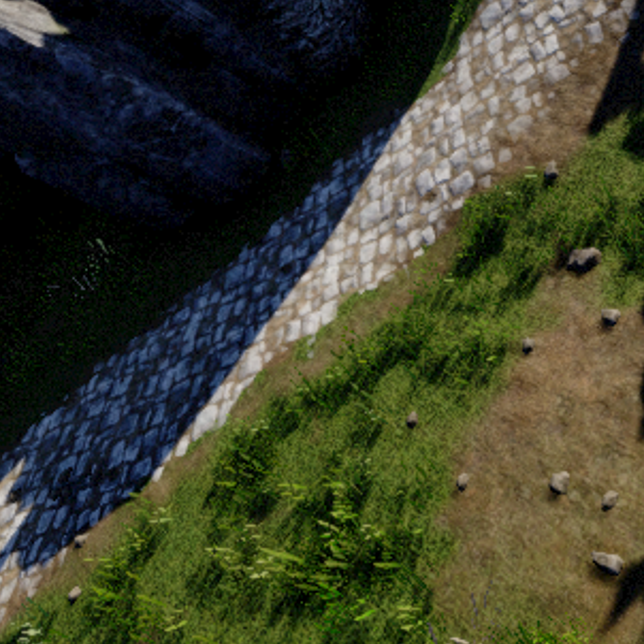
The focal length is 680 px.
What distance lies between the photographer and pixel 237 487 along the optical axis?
30.1 ft

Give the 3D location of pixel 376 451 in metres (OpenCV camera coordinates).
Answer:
(0.72, 1.48, 8.36)

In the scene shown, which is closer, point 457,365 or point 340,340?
point 457,365

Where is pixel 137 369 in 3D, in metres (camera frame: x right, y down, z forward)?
(-2.95, 0.70, 12.30)

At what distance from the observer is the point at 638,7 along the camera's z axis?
8.63 m

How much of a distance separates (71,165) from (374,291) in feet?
22.5

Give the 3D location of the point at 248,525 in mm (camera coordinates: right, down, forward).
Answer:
(-767, 2335, 8712)

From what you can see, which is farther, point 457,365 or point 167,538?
point 167,538

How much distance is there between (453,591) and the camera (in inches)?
272

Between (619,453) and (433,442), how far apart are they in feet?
6.99

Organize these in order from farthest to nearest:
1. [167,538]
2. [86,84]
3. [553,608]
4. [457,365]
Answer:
[86,84]
[167,538]
[457,365]
[553,608]

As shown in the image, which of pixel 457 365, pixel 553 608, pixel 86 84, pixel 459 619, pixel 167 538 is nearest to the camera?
pixel 553 608

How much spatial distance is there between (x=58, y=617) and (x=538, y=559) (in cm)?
660

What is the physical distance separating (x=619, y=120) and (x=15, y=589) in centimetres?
1058

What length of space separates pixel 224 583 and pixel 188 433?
8.15 ft

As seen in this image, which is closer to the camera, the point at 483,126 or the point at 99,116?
the point at 483,126

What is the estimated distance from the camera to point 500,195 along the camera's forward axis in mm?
8929

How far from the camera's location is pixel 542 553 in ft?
21.5

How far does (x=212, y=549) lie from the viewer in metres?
8.66

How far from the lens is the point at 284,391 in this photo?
9.87m

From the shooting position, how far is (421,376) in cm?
853

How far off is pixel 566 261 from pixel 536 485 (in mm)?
2788

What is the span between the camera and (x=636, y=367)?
684 centimetres
